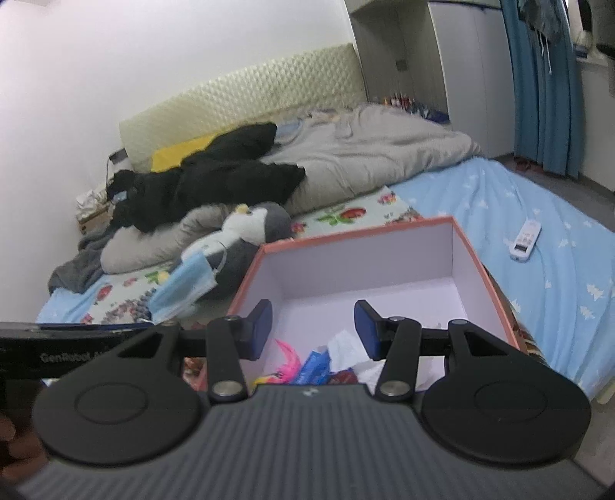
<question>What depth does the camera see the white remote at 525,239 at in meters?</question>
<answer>0.44 meters.</answer>
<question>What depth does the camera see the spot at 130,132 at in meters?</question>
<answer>1.71 meters.</answer>
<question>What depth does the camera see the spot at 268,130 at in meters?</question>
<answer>1.01 meters.</answer>
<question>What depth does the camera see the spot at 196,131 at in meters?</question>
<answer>1.80 meters.</answer>
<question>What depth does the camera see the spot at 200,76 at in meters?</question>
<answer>1.69 meters.</answer>
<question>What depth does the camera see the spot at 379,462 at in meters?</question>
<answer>0.04 meters.</answer>
